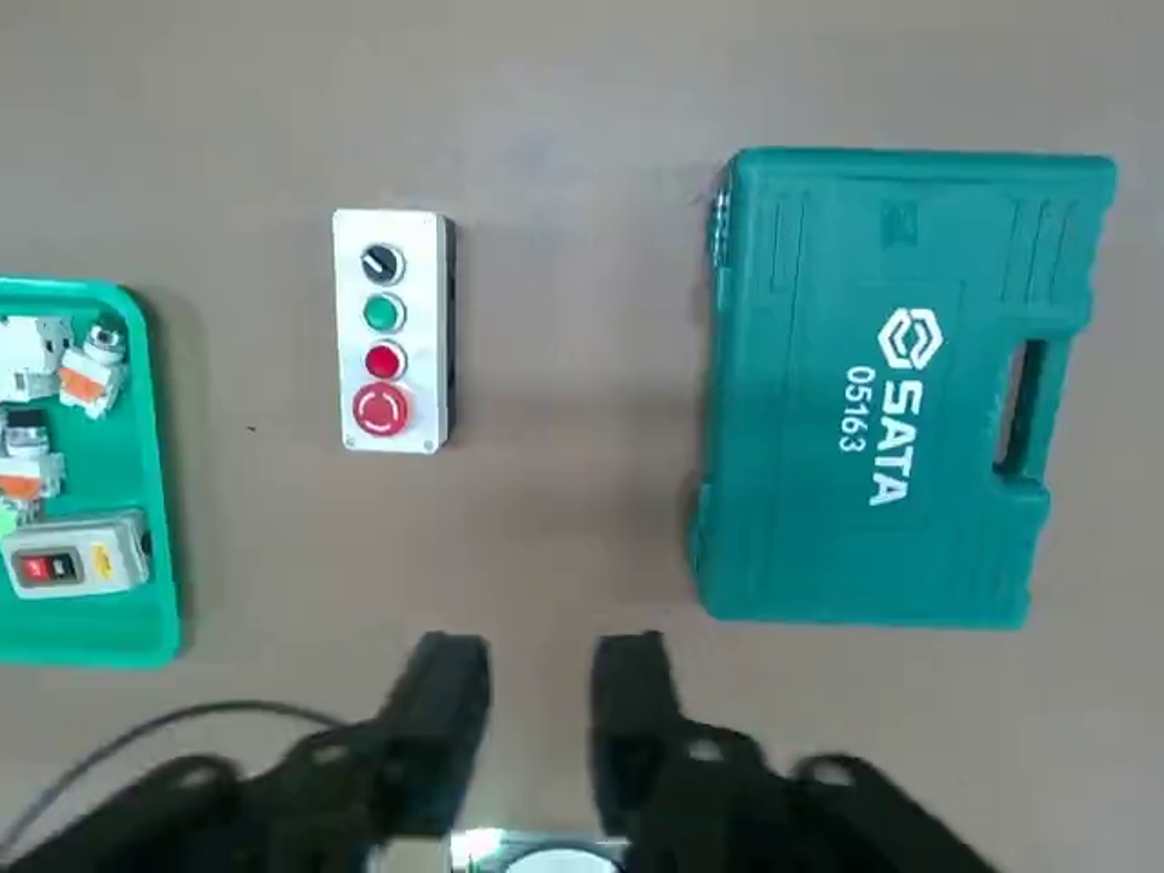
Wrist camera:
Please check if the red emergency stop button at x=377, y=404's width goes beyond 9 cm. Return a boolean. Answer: False
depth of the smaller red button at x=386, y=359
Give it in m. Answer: 0.491 m.
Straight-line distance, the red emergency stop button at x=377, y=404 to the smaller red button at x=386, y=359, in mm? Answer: 32 mm.
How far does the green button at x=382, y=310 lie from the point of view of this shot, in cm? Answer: 48.3 cm.
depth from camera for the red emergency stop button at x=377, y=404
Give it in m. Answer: 0.488 m.
